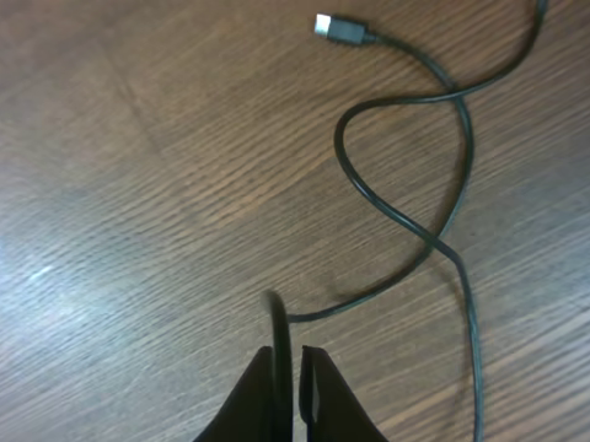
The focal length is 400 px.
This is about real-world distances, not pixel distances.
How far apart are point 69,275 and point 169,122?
89 mm

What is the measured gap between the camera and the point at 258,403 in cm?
6.5

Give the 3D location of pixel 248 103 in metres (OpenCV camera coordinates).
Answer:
(-0.021, -0.053, 0.180)

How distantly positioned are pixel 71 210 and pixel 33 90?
59 millimetres

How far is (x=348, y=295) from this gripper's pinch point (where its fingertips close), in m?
0.10

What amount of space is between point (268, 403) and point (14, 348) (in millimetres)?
186

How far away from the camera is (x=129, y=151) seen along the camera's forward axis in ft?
0.61

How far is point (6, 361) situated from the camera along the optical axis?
197 mm

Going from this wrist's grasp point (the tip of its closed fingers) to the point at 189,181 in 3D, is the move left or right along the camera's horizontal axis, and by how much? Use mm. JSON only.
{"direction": "left", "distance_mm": 48}

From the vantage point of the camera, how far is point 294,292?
18.8 centimetres

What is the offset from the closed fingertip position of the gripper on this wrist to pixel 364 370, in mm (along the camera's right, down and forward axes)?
(34, 36, 95)

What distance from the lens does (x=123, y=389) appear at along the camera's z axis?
0.20 metres

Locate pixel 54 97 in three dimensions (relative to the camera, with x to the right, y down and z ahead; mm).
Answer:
(-112, -58, 184)

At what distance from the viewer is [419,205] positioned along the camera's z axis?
0.594 feet

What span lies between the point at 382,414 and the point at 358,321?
4.8cm

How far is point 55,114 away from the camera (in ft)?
0.61

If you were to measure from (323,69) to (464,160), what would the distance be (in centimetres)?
7.5

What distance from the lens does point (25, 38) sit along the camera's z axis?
0.18 metres

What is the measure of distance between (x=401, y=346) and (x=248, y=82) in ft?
0.46

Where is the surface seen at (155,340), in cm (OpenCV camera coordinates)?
(-6.8, 5.8, 19.3)

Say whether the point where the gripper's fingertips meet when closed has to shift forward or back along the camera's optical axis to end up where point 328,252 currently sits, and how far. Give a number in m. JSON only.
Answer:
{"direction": "forward", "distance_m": 0.090}

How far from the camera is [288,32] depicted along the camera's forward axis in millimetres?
177
